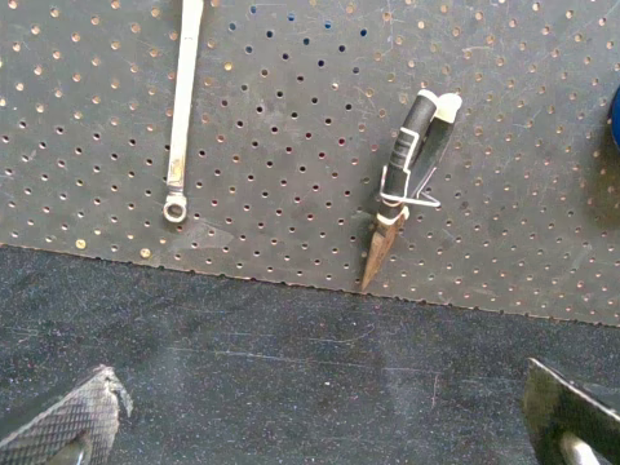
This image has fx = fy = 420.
Say whether the pegboard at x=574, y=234 is less than 6 inches from the pincer tips.
no

How far off is the wrench from whoever took this picture, in inches?
The depth is 13.6 inches.

How far do the fingertips need to slide left or right to match up with the wrench, in inches?
About 4.9 inches left, I think.

